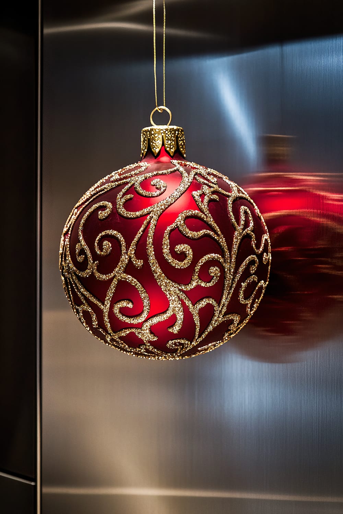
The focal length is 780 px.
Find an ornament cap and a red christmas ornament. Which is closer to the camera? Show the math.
Ornament cap: at (162, 139), depth ≈ 31.5 cm
Red christmas ornament: at (164, 254), depth ≈ 28.0 cm
Depths: 28.0 < 31.5
Answer: red christmas ornament
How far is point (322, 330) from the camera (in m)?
0.38
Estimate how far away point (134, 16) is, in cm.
42.8
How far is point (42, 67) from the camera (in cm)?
44.8
